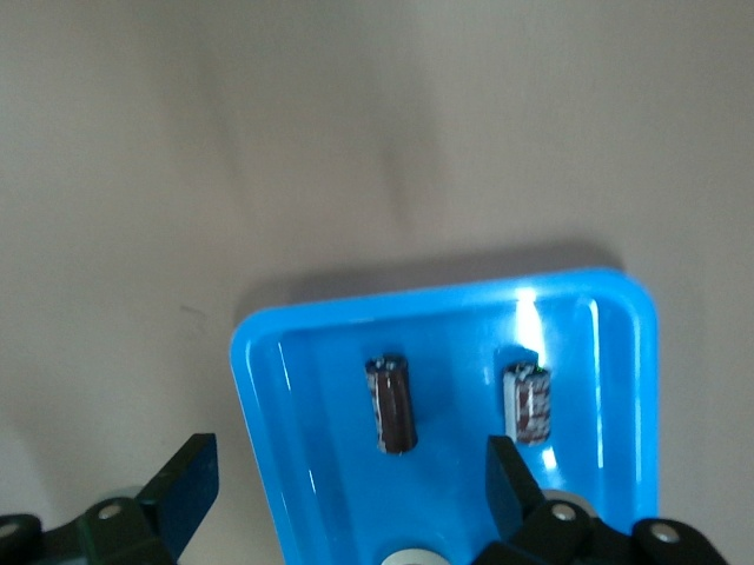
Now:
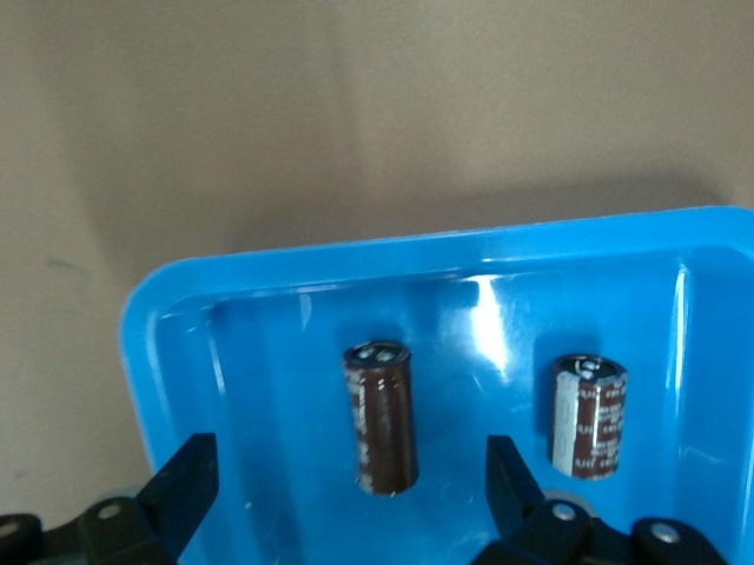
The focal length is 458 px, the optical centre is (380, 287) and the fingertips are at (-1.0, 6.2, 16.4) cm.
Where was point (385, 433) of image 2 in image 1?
[393, 414]
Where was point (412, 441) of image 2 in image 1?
[412, 419]
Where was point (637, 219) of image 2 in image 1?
[550, 278]
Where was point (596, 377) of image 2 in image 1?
[527, 377]
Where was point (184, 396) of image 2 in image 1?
[268, 393]
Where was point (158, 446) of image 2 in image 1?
[254, 426]
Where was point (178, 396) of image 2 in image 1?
[264, 394]
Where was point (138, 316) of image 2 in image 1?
[240, 343]
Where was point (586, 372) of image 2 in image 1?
[523, 373]
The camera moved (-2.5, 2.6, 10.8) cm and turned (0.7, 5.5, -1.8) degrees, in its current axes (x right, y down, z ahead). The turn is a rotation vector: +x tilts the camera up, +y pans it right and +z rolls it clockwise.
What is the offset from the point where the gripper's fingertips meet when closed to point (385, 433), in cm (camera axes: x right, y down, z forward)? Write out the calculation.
Match in image 1: (393, 414)
Lens distortion: small
Without the rotation = (393, 414) rotated by (-0.7, -5.5, 1.8) degrees = (345, 420)
Shift in x = 345 − 385 = -40 px
Pixels from centre = 345 − 380 = -35 px
Depth = (focal length × move right − pixels from centre × move ahead) / shift = (458 × (-2.5) − (-35) × 10.8) / (-40) = (-1145 − (-378)) / (-40) = -767 / (-40) = 19.2 cm
Right of the camera = (x − centre x) × depth / focal length = (385 − 380) × 19.2 / 458 = 0.2 cm
Down from the camera = (y − centre y) × depth / focal length = (433 − 287) × 19.2 / 458 = 6.1 cm
From the fingertips = (right, down, depth) − fingertips = (0.2, 6.1, 19.2) − (-1.0, 6.2, 16.4) = (1.2, -0.1, 2.8) cm
Is that point where the fingertips would close? no
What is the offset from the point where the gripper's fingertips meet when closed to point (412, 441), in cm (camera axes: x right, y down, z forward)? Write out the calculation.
Match in image 1: (412, 419)
Lens distortion: small
Without the rotation = (412, 419) rotated by (-0.7, -5.5, 1.8) degrees = (364, 425)
Shift in x = 364 − 412 = -48 px
Pixels from centre = 364 − 380 = -16 px
Depth = (focal length × move right − pixels from centre × move ahead) / shift = (458 × (-2.5) − (-16) × 10.8) / (-48) = (-1145 − (-172.8)) / (-48) = -972.2 / (-48) = 20.3 cm
Right of the camera = (x − centre x) × depth / focal length = (412 − 380) × 20.3 / 458 = 1.4 cm
Down from the camera = (y − centre y) × depth / focal length = (441 − 287) × 20.3 / 458 = 6.8 cm
From the fingertips = (right, down, depth) − fingertips = (1.4, 6.8, 20.3) − (-1.0, 6.2, 16.4) = (2.4, 0.6, 3.9) cm
Is that point where the fingertips would close? no
